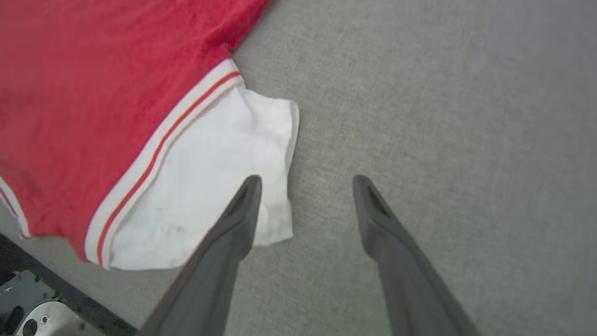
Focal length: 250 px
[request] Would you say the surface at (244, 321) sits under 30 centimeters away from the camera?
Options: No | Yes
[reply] Yes
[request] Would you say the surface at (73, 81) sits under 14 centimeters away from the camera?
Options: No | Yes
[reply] No
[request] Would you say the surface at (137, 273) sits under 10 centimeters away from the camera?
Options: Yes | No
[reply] No
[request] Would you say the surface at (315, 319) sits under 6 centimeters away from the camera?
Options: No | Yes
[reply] No
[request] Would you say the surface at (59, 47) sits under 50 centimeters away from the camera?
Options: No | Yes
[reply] Yes
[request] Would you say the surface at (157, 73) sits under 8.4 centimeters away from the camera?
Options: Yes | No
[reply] No
